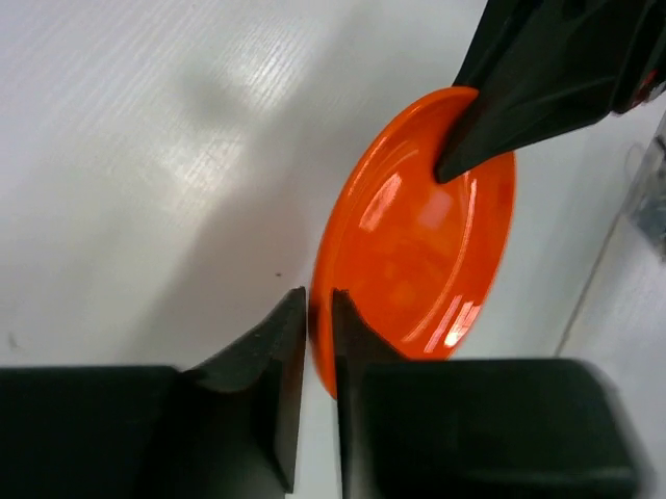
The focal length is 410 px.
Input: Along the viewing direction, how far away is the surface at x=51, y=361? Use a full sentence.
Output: The camera is separated from the surface at x=51, y=361 by 24.7 centimeters.
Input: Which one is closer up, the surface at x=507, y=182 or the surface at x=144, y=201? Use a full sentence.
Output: Of the surface at x=507, y=182 and the surface at x=144, y=201, the shallower in depth is the surface at x=507, y=182.
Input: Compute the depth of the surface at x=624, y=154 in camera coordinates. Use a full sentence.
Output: Judging by eye, the surface at x=624, y=154 is 50.7 centimeters from the camera.
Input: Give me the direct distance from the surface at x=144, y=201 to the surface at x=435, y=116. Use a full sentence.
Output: In the real scene, the surface at x=144, y=201 and the surface at x=435, y=116 are separated by 19.4 centimeters, point to point.
